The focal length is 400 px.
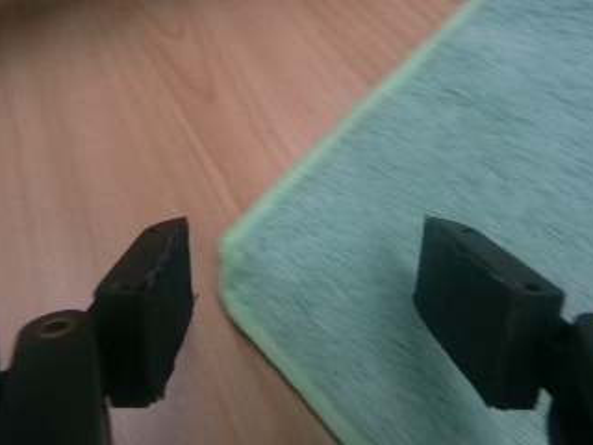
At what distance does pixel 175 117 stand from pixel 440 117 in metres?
0.100

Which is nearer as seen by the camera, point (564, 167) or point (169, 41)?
point (564, 167)

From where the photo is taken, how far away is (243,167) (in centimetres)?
14.4

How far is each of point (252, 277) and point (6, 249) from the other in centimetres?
9.1

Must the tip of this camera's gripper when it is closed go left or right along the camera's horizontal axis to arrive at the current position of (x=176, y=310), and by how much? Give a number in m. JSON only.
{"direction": "left", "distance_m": 0.026}

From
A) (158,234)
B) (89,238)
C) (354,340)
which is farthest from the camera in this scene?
(89,238)

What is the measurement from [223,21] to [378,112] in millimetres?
86

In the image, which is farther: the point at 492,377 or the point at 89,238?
the point at 89,238

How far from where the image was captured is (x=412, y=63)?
6.24 inches

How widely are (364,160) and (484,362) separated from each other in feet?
0.270

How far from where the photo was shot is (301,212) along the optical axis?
0.134 meters

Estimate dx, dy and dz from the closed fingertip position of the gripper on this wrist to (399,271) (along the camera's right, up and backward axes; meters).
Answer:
(0.029, -0.008, -0.011)

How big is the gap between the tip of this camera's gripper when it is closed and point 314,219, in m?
0.022

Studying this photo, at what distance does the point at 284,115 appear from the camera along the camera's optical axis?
0.153 metres

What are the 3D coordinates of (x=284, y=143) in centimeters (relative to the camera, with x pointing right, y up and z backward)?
(-0.5, 2.9, -14.7)

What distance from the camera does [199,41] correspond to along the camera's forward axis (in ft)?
0.574

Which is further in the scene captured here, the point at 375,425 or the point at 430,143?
the point at 430,143

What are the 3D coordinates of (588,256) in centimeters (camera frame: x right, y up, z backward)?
(8.4, -1.0, -12.1)

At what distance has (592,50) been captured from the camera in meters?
0.154

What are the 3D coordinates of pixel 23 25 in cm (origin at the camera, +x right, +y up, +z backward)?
(-13.8, 10.0, -19.2)

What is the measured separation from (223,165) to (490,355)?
0.341 feet

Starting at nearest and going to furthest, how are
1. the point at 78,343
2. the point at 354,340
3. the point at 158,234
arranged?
1. the point at 78,343
2. the point at 158,234
3. the point at 354,340

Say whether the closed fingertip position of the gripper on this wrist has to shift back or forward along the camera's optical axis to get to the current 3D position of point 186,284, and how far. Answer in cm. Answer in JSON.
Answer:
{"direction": "back", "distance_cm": 2.2}

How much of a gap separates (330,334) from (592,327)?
0.065 m

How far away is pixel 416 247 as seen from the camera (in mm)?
126

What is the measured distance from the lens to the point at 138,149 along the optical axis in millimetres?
151

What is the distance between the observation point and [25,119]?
0.538 feet
